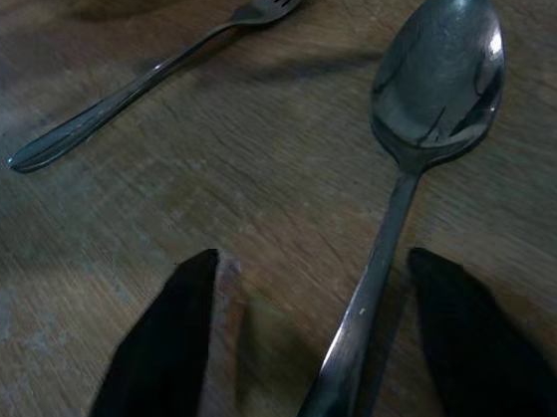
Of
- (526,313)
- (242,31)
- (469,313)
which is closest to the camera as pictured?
(469,313)

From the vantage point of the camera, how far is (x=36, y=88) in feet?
0.649

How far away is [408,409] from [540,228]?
62 millimetres

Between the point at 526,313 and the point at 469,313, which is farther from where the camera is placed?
the point at 526,313

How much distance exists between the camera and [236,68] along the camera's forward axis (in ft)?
0.578

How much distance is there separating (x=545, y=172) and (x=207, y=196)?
10.7 centimetres

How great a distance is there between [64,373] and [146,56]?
0.145 meters

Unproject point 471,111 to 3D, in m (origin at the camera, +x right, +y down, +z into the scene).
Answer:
(0.059, -0.030, 0.124)

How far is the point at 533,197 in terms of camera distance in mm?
118

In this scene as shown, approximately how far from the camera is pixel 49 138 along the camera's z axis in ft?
0.569

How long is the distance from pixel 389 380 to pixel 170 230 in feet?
0.271

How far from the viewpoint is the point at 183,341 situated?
0.253 ft

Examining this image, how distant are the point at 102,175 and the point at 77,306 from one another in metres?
0.053

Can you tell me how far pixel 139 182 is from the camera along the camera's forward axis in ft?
0.499

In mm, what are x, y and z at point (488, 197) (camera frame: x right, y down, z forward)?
(62, -3, 120)

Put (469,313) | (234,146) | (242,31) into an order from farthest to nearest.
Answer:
(242,31) → (234,146) → (469,313)

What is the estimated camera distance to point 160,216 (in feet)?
0.465

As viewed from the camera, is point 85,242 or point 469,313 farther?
point 85,242

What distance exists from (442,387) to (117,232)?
112 mm

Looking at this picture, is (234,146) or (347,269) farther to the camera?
(234,146)

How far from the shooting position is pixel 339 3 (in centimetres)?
18.6

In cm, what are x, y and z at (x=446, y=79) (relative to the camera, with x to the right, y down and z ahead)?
(5.2, -4.0, 12.4)

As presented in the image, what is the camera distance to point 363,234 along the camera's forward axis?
0.404ft
